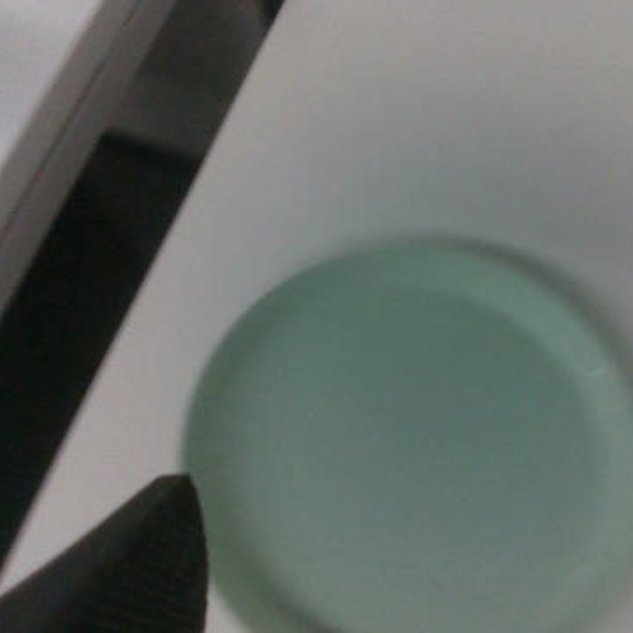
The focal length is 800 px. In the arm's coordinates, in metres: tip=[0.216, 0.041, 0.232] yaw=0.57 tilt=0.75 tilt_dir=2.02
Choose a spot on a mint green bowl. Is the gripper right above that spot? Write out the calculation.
Mint green bowl: pixel (415, 454)
Spot straight below the gripper: (391, 596)
Gap right in the image ≈ 0.011 m
Gap up in the image ≈ 0.056 m
Image right, in the arm's axes = (cos(yaw), sin(yaw)) = (cos(0.57), sin(0.57)) = (0.842, 0.540)
Image up, in the arm's axes = (-sin(yaw), cos(yaw)) = (-0.540, 0.842)
Move = gap right × image right + gap up × image up = 0.011 × (0.842, 0.540) + 0.056 × (-0.540, 0.842) = (-0.021, 0.053) m
Target = tip + move = (0.216, 0.041) + (-0.021, 0.053) = (0.195, 0.094) m
Distance to move = √((-0.021)² + 0.053²) = 0.057 m
Lined up (within 0.02 m)? 0.057 ≥ 0.02, so no
